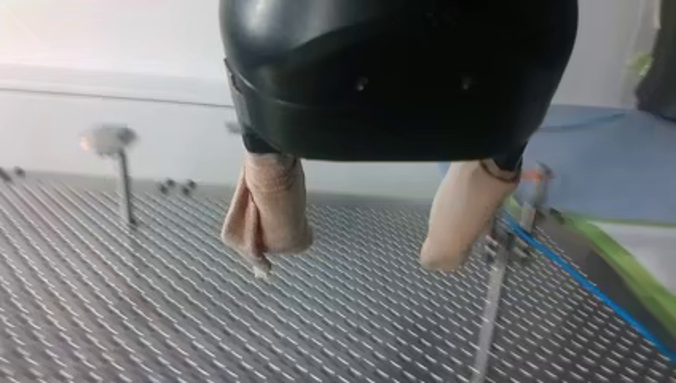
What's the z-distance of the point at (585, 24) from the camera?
1253 mm or so.
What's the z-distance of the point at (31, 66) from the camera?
1263 mm or so.
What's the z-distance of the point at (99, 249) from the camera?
503 mm or so.
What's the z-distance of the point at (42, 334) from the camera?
372 mm or so.
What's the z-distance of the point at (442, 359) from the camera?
380 mm or so.
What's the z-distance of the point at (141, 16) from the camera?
1262 mm or so.
